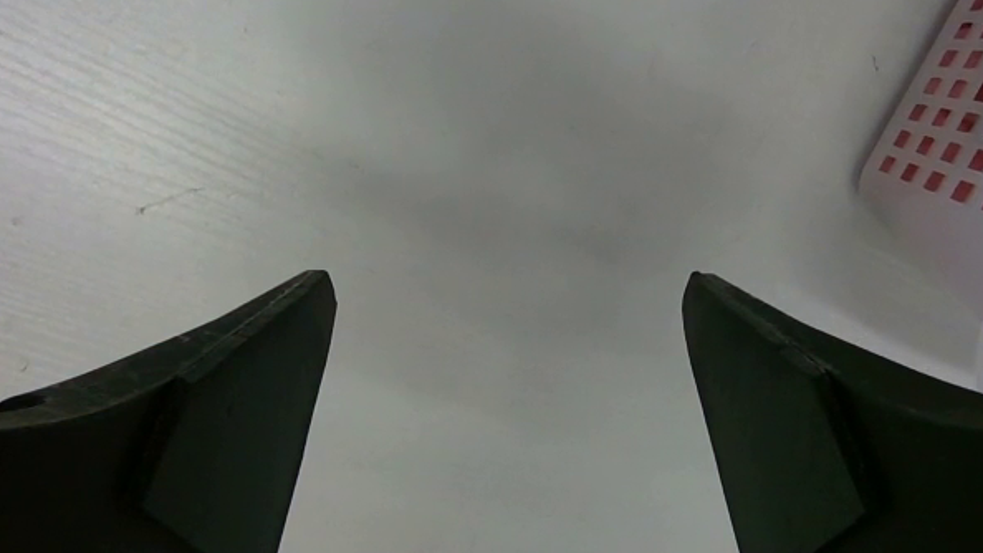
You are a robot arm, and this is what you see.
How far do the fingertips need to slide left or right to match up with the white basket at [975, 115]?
About 148 millimeters right.
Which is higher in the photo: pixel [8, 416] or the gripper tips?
In the photo, the gripper tips appear higher than pixel [8, 416].
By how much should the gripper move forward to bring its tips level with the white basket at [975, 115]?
About 71 millimeters.
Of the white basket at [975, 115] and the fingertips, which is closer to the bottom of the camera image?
The fingertips are nearer the bottom of the camera image than the white basket at [975, 115].
